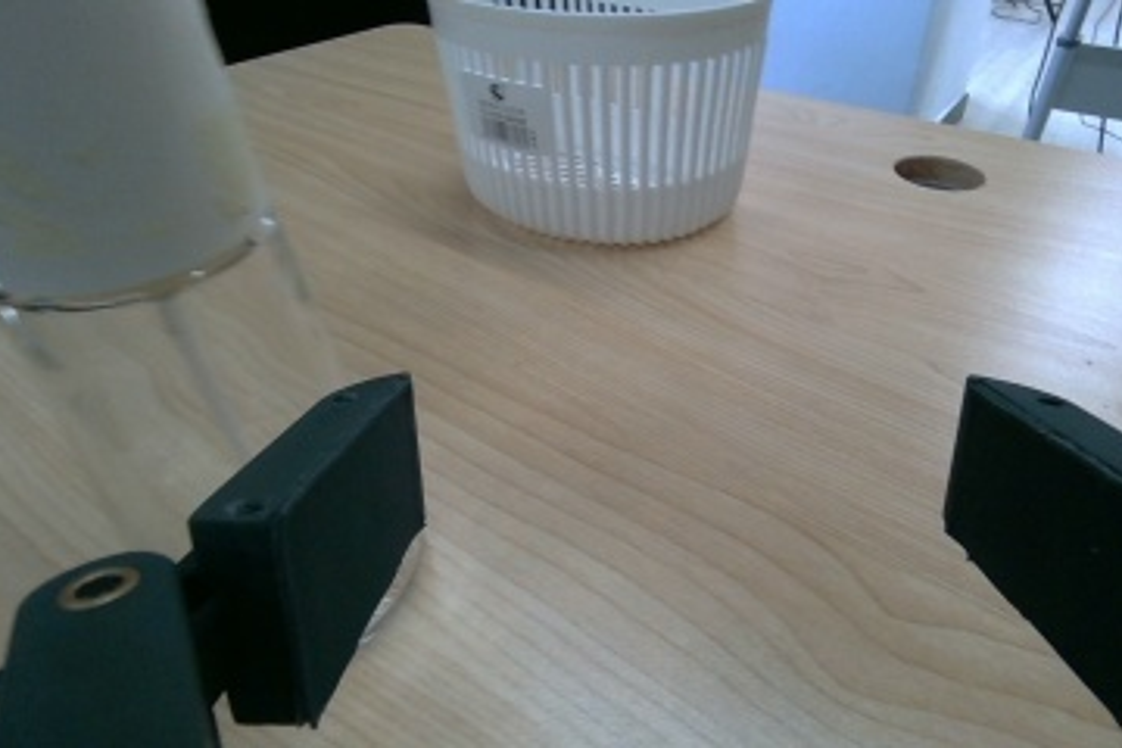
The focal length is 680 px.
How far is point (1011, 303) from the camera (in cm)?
28.4
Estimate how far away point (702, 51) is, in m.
0.265
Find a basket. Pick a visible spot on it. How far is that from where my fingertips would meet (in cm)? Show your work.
Where the fingertips would meet: at (678, 412), depth ≈ 11.2 cm
Basket: at (599, 88), depth ≈ 26.7 cm
Forward = object depth - fingertip depth = 26.7 - 11.2 = 15.5 cm
Right of the fingertips ≈ -1.9 cm
Down from the fingertips ≈ -11.9 cm
Total distance = √(forward² + right² + down²) = √(15.5² + (-1.9)² + (-11.9)²) = 19.6 cm
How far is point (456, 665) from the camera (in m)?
0.163
